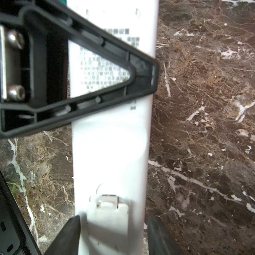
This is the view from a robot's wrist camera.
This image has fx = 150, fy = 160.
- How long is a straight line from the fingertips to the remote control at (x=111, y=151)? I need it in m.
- 0.044 meters
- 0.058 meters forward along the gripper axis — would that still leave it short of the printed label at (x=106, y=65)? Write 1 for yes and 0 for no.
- 0
